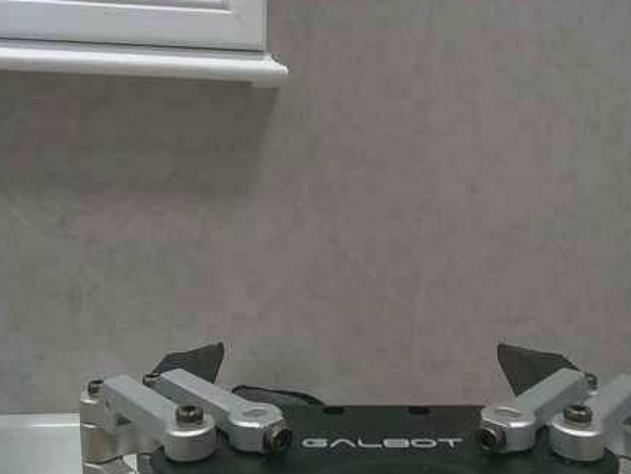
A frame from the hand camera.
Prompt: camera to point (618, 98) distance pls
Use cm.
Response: approx. 64.1 centimetres

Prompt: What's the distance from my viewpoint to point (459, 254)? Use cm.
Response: approx. 66.8 centimetres

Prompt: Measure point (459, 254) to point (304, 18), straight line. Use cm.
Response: approx. 31.5 centimetres

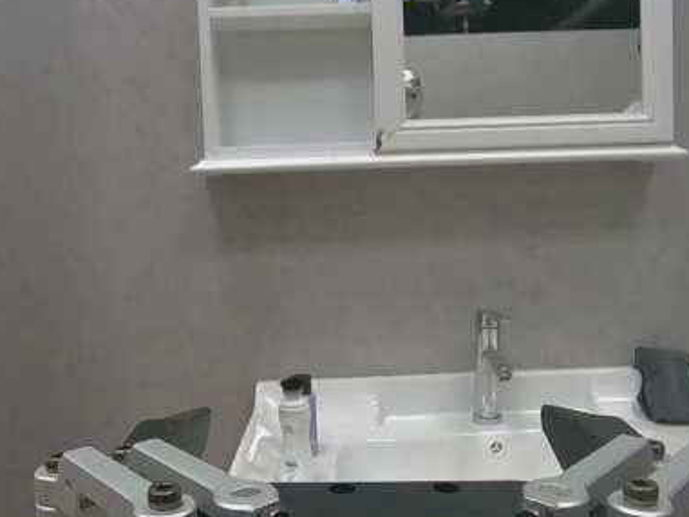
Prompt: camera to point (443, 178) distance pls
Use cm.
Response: approx. 123.4 centimetres

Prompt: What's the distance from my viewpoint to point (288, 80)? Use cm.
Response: approx. 121.6 centimetres

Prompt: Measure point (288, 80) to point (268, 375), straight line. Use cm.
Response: approx. 51.5 centimetres

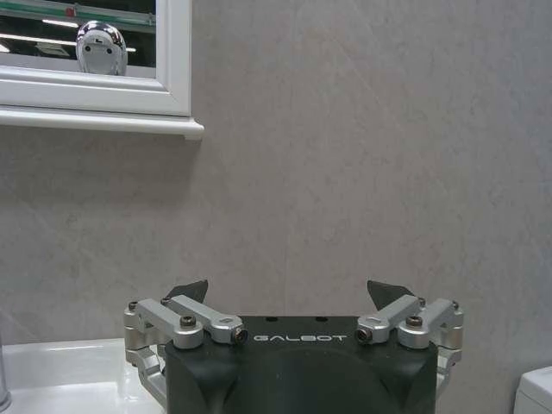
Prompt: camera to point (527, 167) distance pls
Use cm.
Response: approx. 73.9 centimetres

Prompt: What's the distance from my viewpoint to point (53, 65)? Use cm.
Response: approx. 48.6 centimetres

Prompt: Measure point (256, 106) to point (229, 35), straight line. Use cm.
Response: approx. 12.8 centimetres

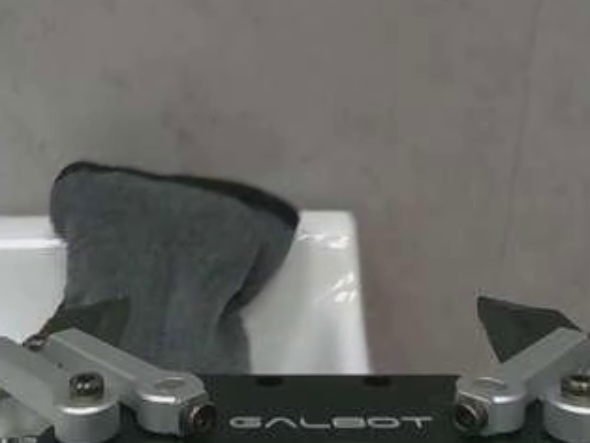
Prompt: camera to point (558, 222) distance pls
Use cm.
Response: approx. 36.2 centimetres

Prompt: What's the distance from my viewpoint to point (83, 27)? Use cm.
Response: approx. 30.0 centimetres

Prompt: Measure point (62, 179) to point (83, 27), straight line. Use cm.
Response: approx. 6.5 centimetres

